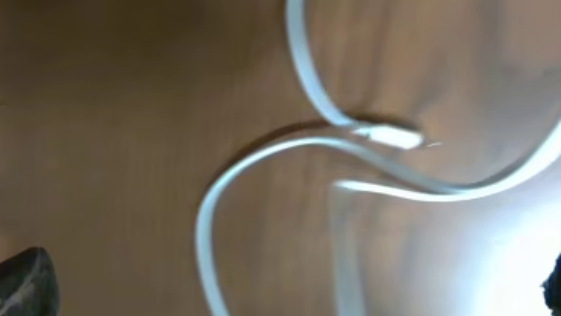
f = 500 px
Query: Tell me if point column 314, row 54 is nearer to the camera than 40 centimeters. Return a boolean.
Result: True
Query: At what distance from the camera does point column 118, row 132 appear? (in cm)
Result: I'd estimate 22.0 centimeters.
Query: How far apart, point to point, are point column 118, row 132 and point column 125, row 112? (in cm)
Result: About 1.0 centimeters apart.
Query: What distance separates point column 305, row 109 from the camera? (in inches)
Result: It's 8.2 inches away.
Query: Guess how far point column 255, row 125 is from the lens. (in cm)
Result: Approximately 21.1 centimeters.
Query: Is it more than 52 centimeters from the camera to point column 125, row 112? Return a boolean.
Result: False
